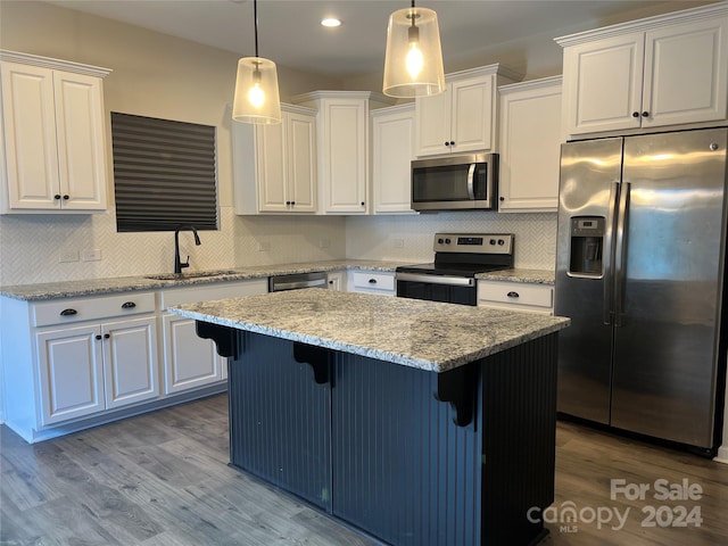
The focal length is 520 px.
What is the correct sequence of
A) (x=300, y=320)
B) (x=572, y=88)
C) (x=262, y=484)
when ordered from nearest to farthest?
(x=300, y=320)
(x=262, y=484)
(x=572, y=88)

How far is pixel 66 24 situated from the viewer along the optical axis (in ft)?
11.4

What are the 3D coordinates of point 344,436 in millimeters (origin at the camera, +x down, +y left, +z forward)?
(684, 83, 2186)

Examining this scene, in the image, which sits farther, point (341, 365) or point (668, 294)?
point (668, 294)

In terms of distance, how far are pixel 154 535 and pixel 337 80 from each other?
4.47m

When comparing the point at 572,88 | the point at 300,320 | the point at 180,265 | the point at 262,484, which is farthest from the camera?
the point at 180,265

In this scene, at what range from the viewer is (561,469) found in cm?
275

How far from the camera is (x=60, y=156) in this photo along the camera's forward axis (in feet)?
10.5

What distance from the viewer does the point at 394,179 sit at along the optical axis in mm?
4676

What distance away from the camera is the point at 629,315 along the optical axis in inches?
119

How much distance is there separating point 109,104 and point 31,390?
200cm

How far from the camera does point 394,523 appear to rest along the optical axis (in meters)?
2.04

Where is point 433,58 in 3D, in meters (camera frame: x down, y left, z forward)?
(-0.74, -0.24, 1.81)

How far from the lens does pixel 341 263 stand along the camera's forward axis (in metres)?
4.92

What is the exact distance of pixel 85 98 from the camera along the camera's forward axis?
3295 mm

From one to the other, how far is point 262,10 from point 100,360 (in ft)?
8.23

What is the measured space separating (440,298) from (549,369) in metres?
1.92

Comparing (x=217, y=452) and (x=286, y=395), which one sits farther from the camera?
(x=217, y=452)

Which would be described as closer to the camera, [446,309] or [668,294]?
[446,309]

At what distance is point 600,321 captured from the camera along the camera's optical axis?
124 inches

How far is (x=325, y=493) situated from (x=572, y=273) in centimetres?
200

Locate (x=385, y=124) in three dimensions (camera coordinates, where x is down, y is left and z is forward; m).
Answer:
(-1.33, -0.19, 4.68)

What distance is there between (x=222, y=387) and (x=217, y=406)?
12.9 inches
